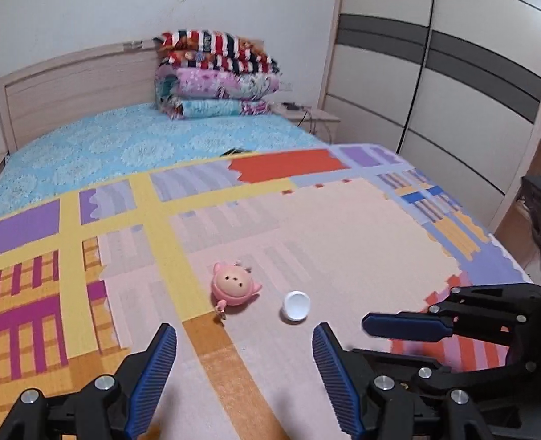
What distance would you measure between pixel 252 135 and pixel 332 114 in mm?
1205

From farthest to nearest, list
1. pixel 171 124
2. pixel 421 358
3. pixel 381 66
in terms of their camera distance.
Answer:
pixel 381 66 > pixel 171 124 > pixel 421 358

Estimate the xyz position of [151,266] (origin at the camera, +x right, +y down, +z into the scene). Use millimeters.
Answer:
(-95, 35, 202)

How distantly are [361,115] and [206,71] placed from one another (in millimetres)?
1255

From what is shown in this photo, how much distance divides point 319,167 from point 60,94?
1655 millimetres

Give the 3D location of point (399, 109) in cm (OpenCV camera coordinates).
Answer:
(91.3, -80.2, 167.2)

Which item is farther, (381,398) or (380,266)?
(380,266)

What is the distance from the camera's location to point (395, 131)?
1756mm

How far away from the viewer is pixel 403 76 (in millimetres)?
1554

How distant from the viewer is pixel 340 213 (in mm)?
303

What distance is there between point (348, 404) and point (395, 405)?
15mm

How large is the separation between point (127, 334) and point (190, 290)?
0.058m

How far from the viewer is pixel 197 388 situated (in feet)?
0.445

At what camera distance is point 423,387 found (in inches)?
3.65

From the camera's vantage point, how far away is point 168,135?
3.667 ft

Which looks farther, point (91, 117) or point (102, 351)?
point (91, 117)

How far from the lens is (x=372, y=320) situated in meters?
0.155

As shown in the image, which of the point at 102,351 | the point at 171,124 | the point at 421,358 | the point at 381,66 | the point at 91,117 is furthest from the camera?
the point at 381,66

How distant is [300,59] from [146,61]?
3.844 feet

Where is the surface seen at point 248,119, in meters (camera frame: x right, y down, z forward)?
(-0.109, -0.559, 1.434)

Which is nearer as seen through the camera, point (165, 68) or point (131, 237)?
point (131, 237)

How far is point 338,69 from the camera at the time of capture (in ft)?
6.584

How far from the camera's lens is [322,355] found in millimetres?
99
